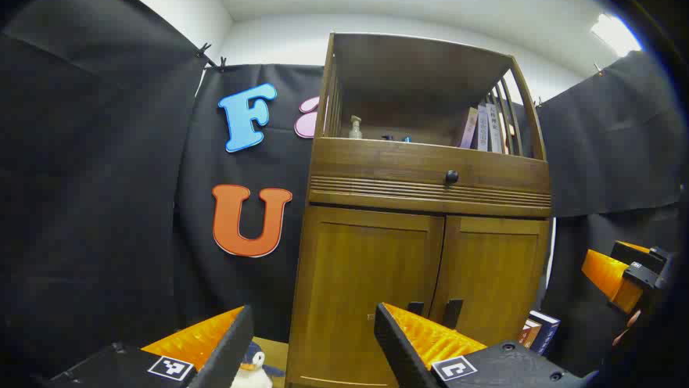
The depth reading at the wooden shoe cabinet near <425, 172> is 48.8 centimeters.
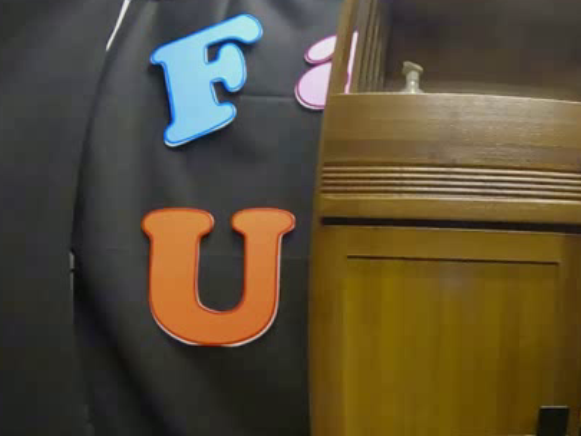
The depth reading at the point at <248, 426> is 88.1 centimeters.
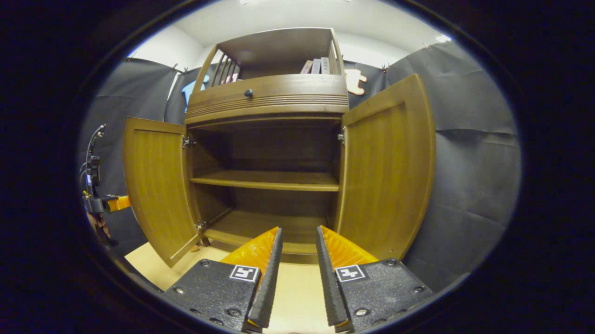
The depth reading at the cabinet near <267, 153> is 74.2 centimeters.
